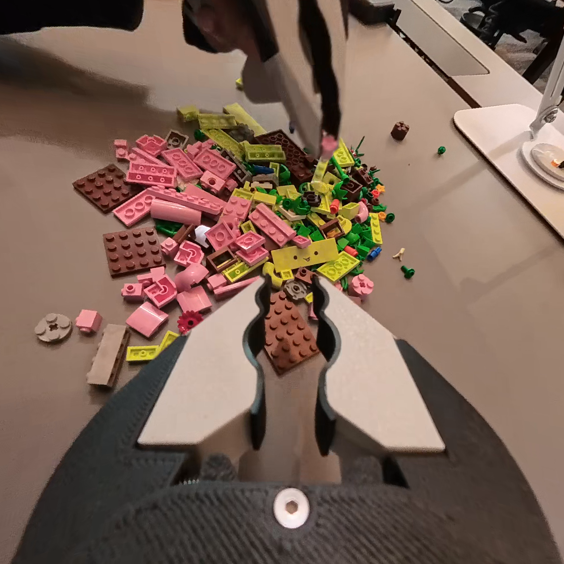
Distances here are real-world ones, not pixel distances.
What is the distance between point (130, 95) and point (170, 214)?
149 millimetres

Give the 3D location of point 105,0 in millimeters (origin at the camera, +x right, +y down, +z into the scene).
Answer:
(-138, -221, 259)

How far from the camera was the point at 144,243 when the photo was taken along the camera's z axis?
0.201m

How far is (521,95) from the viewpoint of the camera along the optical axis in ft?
1.453

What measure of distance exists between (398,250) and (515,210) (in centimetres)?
16.5

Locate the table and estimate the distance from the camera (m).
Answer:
(474, 333), 0.214 m

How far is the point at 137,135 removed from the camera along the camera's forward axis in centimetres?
25.4

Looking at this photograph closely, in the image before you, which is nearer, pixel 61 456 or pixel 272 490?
pixel 272 490

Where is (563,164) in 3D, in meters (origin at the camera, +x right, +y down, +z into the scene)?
(0.321, -0.131, 0.331)

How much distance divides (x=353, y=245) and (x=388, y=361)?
0.531 ft

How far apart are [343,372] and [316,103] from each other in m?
0.185

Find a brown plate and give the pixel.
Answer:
(286, 333)

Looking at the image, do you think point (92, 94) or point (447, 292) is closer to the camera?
point (447, 292)

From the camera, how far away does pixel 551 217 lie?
0.984ft

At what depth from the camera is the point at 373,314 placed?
0.207 meters

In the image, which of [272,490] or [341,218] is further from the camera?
[341,218]

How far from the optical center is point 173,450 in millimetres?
61

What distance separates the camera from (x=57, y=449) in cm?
13.8

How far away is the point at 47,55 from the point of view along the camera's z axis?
0.929ft
